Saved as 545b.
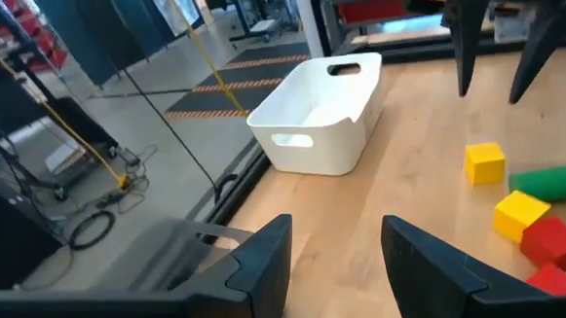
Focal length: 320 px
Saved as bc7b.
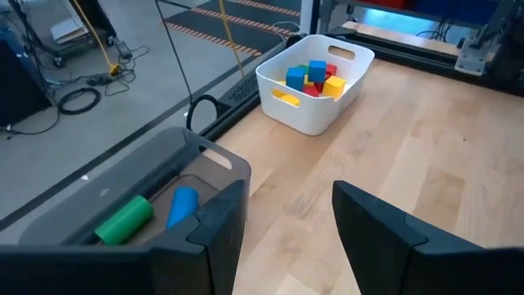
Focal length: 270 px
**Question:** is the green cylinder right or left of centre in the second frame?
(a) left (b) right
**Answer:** (a)

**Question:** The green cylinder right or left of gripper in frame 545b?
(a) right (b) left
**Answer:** (a)

